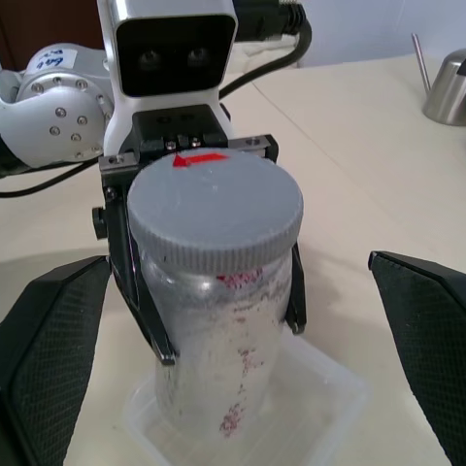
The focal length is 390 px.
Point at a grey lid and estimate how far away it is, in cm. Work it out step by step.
Location: (225, 216)
Opposite edges: (129, 211), (302, 211)
Size in pixels = 302 - 129 = 173 px
Physical size: about 4.5 cm
Distance = focal length * physical size / size in pixels = 390 * 4.5 / 173 = 10.1 cm
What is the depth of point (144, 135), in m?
0.158
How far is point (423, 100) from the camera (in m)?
0.619
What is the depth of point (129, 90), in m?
0.156
